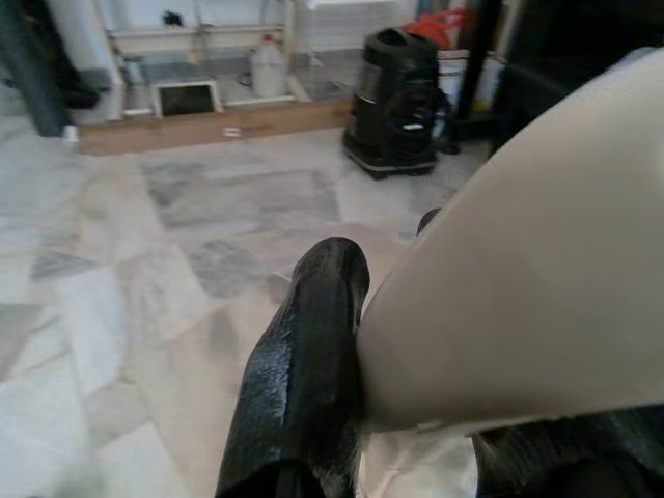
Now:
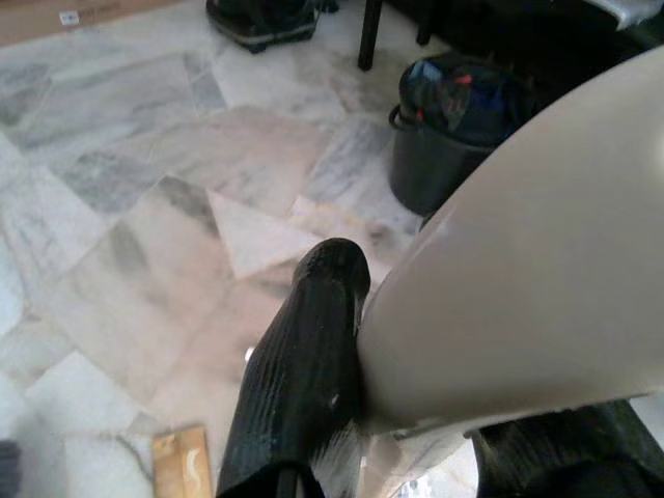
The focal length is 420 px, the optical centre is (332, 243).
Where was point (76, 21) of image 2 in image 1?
[237, 134]
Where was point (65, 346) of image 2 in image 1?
[144, 414]
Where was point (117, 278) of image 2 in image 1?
[206, 360]
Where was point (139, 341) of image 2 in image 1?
[208, 430]
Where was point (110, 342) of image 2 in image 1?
[182, 423]
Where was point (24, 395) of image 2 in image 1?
[95, 455]
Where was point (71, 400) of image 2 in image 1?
[131, 474]
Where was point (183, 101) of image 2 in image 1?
[304, 210]
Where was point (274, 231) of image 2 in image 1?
hidden
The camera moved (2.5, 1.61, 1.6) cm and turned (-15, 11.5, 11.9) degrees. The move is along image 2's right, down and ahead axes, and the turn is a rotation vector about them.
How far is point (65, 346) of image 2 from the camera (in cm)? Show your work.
Same point in image 1: (144, 414)
Lens distortion: small
With the camera's turn undone = (144, 414) rotated by (15, -11.5, -11.9) degrees = (84, 351)
Shift in x = 84 - 65 = 19 px
Pixels from centre = 84 - 332 = -248 px
Depth = (focal length * move right - pixels from centre * move ahead) / shift = (420 * 2.5 - (-248) * 1.6) / 19 = (1050 - (-396.8)) / 19 = 1446.8 / 19 = 76.1 cm
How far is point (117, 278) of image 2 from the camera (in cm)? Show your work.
Same point in image 1: (206, 360)
Lens distortion: small
With the camera's turn undone = (206, 360) rotated by (15, -11.5, -11.9) degrees = (133, 285)
Shift in x = 133 - 117 = 16 px
Pixels from centre = 133 - 332 = -199 px
Depth = (focal length * move right - pixels from centre * move ahead) / shift = (420 * 2.5 - (-199) * 1.6) / 16 = (1050 - (-318.4)) / 16 = 1368.4 / 16 = 85.5 cm
